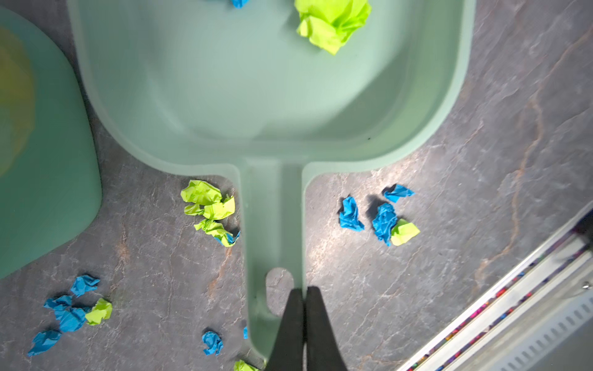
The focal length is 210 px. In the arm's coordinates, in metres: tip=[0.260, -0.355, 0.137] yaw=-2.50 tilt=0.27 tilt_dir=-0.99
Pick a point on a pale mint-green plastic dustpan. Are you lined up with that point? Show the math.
Pale mint-green plastic dustpan: at (217, 94)
Going straight down, the gripper lands at: (295, 210)
Offset right in the image ≈ -0.042 m
Offset up in the image ≈ 0.089 m
Image right, in the arm's axes = (cos(yaw), sin(yaw)) = (cos(-2.50), sin(-2.50)) = (-0.801, -0.598)
Image up, in the arm's axes = (-sin(yaw), cos(yaw)) = (0.598, -0.801)
Move = offset right · image right + offset up · image up = -0.042 · (-0.801, -0.598) + 0.089 · (0.598, -0.801) = (0.087, -0.046) m
Goal = tip + move = (0.260, -0.355) + (0.087, -0.046) = (0.347, -0.401) m
Length of the move = √(0.087² + (-0.046)²) = 0.098 m
Lined up (within 0.02 m)? 0.098 ≥ 0.02, so no
